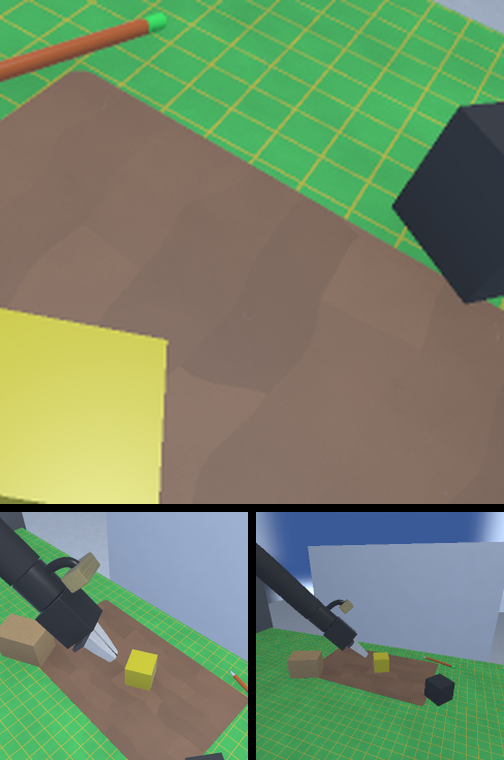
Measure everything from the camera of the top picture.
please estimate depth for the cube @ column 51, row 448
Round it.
It's roughly 14 centimeters from the lens.

